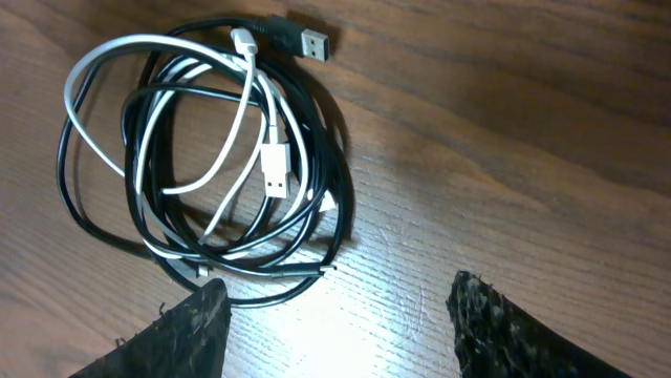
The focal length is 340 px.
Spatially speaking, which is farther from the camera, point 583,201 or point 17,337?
point 17,337

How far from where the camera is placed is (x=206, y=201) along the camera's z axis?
0.20 m

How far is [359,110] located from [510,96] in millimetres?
67

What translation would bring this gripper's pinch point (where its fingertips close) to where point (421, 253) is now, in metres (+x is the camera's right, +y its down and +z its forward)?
(0.044, -0.003, 0.070)

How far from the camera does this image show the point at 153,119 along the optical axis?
0.18 meters

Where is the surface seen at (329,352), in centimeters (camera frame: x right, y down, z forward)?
(-0.1, 9.0, 18.4)

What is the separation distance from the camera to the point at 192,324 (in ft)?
0.24

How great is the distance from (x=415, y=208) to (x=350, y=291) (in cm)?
5.5

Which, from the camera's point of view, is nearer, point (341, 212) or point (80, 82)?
point (341, 212)

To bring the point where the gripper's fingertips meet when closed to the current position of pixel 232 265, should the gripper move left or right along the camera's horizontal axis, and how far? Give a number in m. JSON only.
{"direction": "left", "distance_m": 0.053}

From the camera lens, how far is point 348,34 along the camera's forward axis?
16.4 centimetres

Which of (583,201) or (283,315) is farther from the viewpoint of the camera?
(283,315)

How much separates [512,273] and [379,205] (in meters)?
0.07

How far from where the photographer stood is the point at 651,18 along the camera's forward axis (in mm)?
131

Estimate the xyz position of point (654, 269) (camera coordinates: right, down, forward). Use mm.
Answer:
(133, 34, 139)

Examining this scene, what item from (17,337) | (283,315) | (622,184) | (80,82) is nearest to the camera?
(622,184)

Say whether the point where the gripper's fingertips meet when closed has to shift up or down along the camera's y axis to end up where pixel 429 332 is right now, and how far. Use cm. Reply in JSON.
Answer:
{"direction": "down", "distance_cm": 3.7}

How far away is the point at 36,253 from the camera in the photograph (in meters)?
0.24

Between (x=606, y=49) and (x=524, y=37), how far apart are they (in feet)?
0.10

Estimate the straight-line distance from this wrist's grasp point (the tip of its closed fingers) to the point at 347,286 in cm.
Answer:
8.5

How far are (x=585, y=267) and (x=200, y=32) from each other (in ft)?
0.73

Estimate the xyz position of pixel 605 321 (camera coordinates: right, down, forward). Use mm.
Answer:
(118, 58, 146)

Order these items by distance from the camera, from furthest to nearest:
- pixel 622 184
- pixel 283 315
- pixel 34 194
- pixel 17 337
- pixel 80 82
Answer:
pixel 17 337
pixel 34 194
pixel 80 82
pixel 283 315
pixel 622 184

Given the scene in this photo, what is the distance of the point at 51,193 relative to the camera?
0.23 meters

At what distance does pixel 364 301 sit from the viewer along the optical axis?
0.576ft

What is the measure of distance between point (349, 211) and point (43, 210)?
22.0 cm

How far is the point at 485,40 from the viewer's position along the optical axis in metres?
0.15
